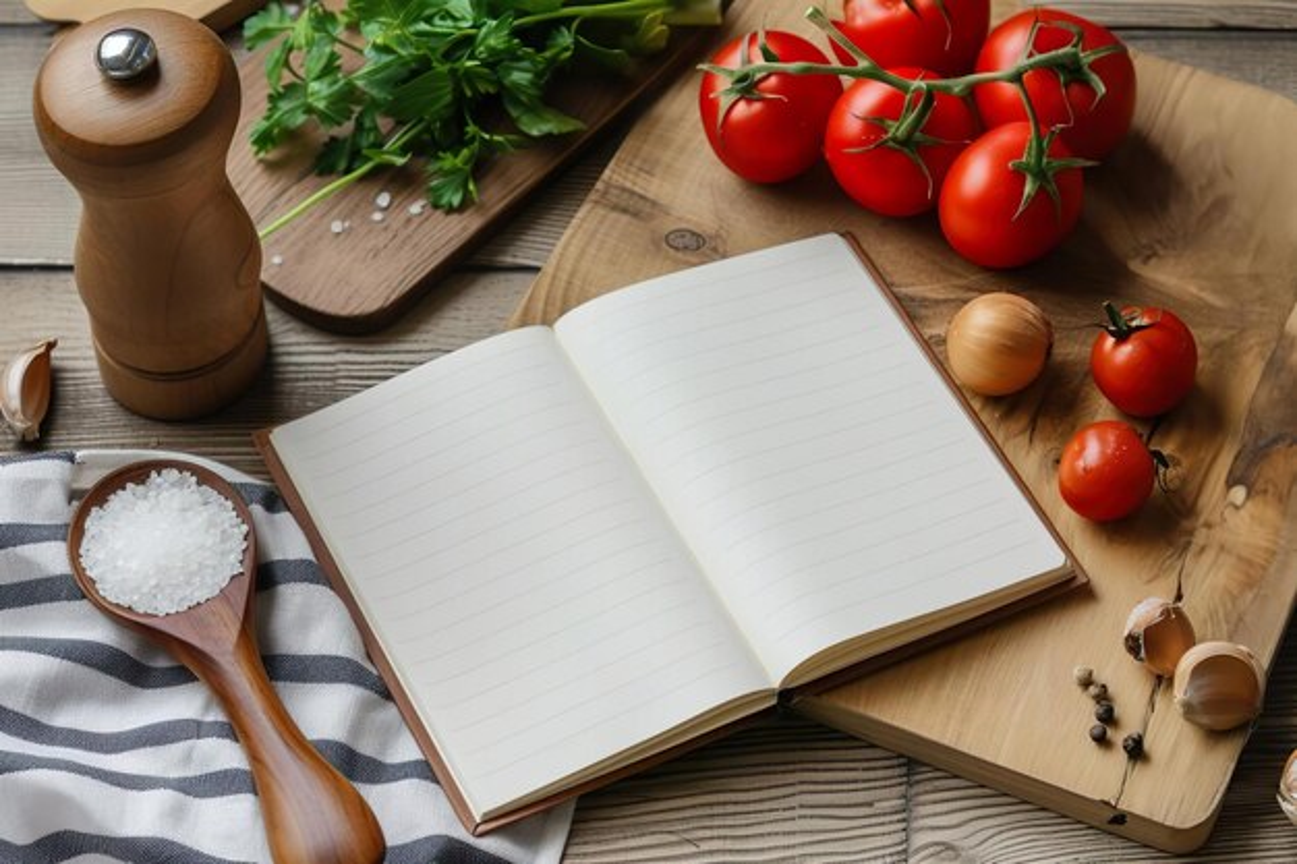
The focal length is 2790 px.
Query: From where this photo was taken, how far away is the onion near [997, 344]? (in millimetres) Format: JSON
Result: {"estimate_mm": 1093}
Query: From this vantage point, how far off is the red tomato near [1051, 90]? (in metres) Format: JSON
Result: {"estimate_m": 1.135}
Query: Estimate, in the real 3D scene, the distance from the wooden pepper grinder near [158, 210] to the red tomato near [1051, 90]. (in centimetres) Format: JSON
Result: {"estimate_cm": 36.8}
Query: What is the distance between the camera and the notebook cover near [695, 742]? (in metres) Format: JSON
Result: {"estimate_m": 1.032}
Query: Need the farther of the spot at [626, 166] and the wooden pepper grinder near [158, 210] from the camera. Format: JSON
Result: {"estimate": "spot at [626, 166]"}
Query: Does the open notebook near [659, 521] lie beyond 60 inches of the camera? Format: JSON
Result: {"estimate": false}
